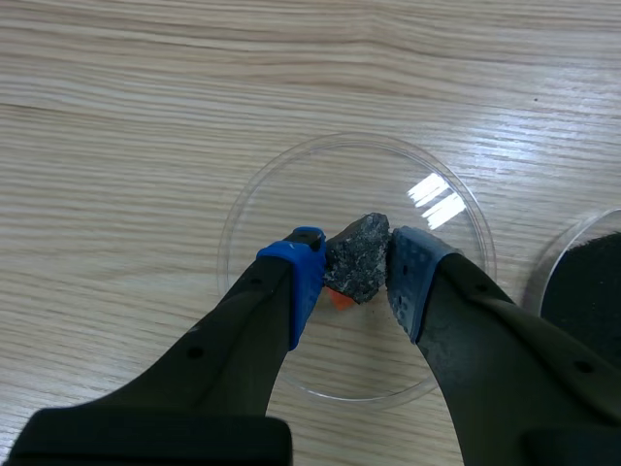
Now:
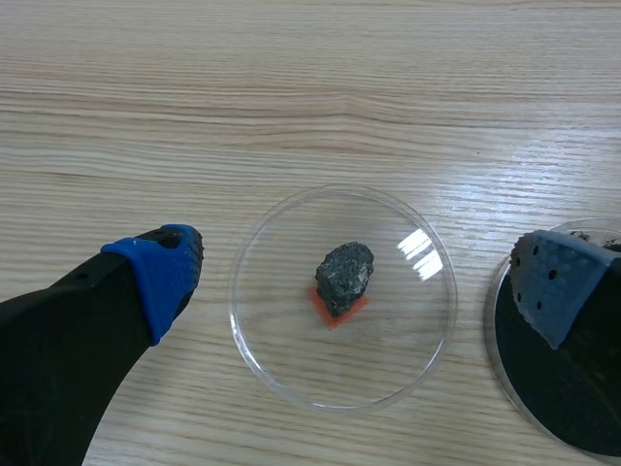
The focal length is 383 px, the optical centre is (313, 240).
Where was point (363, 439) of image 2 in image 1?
[368, 436]
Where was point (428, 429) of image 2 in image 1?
[444, 430]
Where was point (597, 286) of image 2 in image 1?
on the gripper
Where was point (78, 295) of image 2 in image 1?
on the gripper
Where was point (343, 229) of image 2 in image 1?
[359, 190]
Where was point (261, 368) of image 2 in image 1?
hidden
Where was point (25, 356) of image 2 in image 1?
on the gripper
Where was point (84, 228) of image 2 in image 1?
[47, 175]
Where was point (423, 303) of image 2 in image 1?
hidden
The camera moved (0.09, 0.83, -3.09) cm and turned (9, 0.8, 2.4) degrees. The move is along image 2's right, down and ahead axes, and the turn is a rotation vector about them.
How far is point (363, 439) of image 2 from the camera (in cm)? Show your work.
Same point in image 1: (368, 436)
Lens distortion: small
With the camera's turn undone = (368, 436) rotated by (-9, -0.8, -2.4) degrees = (378, 516)
Parallax in y = 516 − 439 = 77 px
Pixels from centre = 516 − 240 = 276 px
Depth = (focal length × move down − pixels from centre × move ahead) / parallax = (383 × 0.83 − 276 × (-3.09)) / 77 = (317.89 − (-852.84)) / 77 = 1170.73 / 77 = 15.2 cm
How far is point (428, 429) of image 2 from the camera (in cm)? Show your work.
Same point in image 1: (444, 430)
Lens distortion: small
With the camera's turn undone = (444, 430) rotated by (-9, -0.8, -2.4) degrees = (460, 504)
Parallax in y = 504 − 429 = 75 px
Pixels from centre = 504 − 240 = 264 px
Depth = (focal length × move down − pixels from centre × move ahead) / parallax = (383 × 0.83 − 264 × (-3.09)) / 75 = (317.89 − (-815.76)) / 75 = 1133.65 / 75 = 15.1 cm
